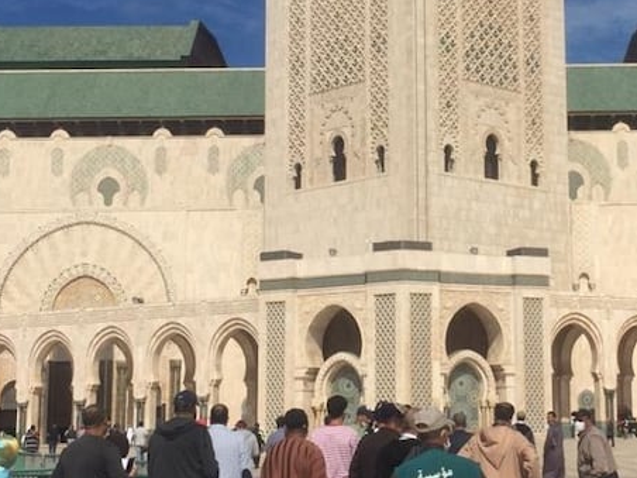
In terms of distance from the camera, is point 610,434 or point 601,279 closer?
point 610,434

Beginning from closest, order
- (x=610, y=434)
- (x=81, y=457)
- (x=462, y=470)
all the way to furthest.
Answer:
(x=462, y=470)
(x=81, y=457)
(x=610, y=434)

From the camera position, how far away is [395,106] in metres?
30.7

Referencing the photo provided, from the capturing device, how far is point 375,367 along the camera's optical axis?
89.4 feet

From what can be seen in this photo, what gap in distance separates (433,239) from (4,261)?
2039 centimetres

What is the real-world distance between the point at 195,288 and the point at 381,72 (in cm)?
1377

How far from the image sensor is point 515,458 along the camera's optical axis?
6.36 m

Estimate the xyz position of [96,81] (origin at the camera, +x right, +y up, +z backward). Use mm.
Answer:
(-9489, 6812, -48103)

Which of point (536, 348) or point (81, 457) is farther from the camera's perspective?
point (536, 348)

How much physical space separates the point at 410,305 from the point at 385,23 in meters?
9.30

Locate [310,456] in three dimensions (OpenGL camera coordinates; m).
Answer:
(-0.04, -1.29, -6.18)

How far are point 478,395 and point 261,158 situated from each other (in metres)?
17.9

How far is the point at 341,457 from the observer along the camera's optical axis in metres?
7.48

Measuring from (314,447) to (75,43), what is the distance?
158 feet

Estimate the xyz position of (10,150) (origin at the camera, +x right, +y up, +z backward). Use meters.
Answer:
(-12.28, 3.50, -44.98)

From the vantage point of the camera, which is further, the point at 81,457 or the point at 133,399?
the point at 133,399

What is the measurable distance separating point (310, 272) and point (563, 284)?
8737 millimetres

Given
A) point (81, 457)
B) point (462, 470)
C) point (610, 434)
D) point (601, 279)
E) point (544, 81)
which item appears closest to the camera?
point (462, 470)

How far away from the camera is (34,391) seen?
35476 mm

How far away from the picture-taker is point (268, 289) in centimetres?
2993

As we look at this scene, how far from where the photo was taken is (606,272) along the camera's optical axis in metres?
39.7

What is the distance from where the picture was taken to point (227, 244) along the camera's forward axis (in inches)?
1626

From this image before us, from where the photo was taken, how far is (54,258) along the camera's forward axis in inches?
1692
